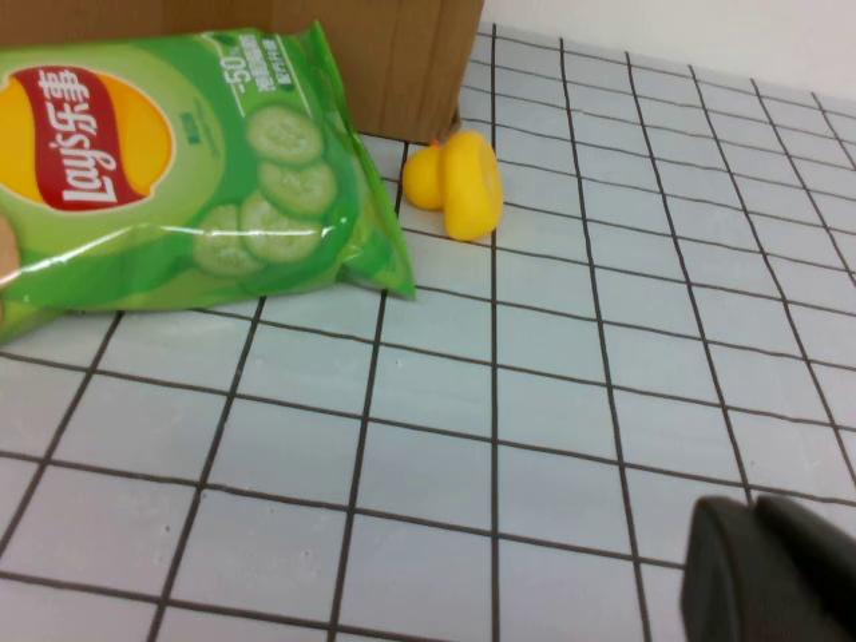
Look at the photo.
in the image, relative to the yellow rubber duck, is the green bag at (185, 170) left or right?

left

is the yellow rubber duck more than 0.1 meters across
Reply YES or NO.

NO

